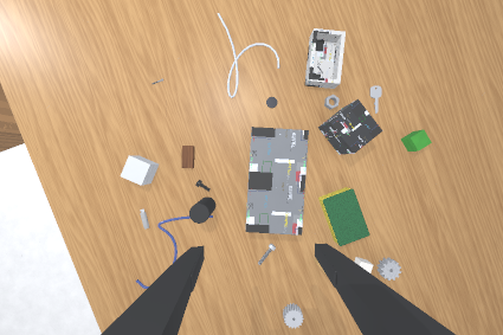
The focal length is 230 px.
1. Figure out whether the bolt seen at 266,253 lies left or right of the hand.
Right.
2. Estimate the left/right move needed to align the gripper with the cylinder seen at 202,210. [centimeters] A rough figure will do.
Left: 9 centimeters.
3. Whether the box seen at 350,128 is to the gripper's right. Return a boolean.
True
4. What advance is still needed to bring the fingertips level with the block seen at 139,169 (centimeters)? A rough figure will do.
Approx. 31 centimeters.
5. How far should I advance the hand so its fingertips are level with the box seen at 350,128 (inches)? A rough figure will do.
Approx. 11 inches.
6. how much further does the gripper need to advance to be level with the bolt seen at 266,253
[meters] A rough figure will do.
Approx. 0.32 meters.
